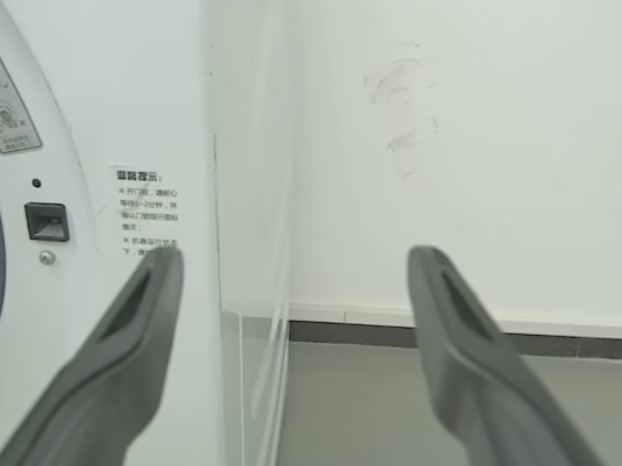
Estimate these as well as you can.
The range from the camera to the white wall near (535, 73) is 0.857 m.
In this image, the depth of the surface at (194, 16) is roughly 0.248 m.
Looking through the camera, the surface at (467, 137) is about 0.901 m away.
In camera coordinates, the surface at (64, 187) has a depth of 0.304 m.
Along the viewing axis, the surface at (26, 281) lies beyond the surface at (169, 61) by 0.077 m.
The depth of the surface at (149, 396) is 0.089 m.
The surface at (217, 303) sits 0.310 m from the camera.
